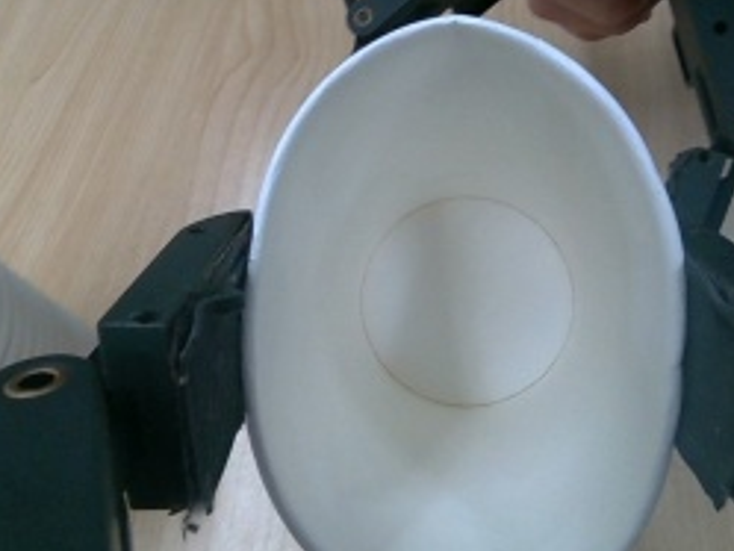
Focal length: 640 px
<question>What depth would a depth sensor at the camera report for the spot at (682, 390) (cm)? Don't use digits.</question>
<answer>nine centimetres</answer>
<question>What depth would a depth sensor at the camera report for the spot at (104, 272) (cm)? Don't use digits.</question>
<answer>twenty-seven centimetres</answer>
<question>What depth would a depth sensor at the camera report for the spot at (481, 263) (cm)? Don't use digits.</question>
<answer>thirteen centimetres</answer>
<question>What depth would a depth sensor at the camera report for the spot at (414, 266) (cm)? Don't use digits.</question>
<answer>thirteen centimetres</answer>
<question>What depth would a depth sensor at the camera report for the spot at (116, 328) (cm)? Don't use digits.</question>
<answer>seven centimetres</answer>
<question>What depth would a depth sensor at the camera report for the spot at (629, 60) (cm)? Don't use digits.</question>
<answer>twenty-nine centimetres</answer>
